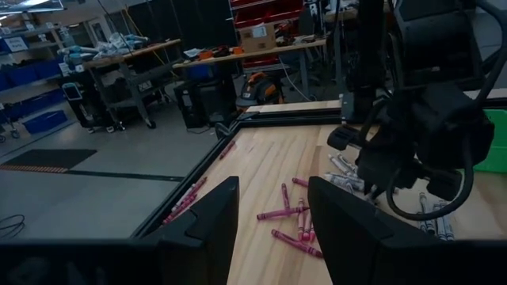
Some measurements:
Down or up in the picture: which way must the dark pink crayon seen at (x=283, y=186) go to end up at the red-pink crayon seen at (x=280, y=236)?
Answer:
down
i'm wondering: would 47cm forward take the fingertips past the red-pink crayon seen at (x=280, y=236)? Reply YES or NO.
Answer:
YES
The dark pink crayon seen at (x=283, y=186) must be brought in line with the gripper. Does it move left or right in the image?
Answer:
left
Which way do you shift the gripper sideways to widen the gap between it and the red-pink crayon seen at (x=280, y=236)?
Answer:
left
